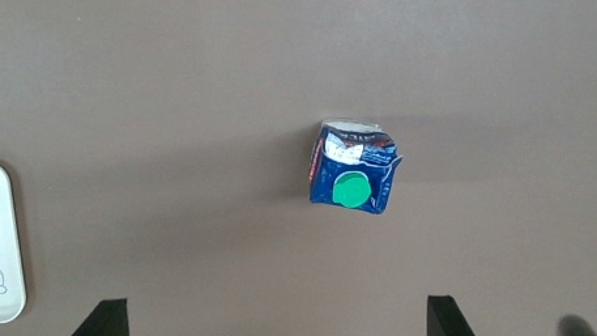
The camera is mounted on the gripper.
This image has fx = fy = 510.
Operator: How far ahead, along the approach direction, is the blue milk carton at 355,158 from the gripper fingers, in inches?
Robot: 11.0 in
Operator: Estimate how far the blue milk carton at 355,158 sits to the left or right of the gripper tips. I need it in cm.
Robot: 5.2 cm to the right
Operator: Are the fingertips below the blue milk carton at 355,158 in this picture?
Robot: yes
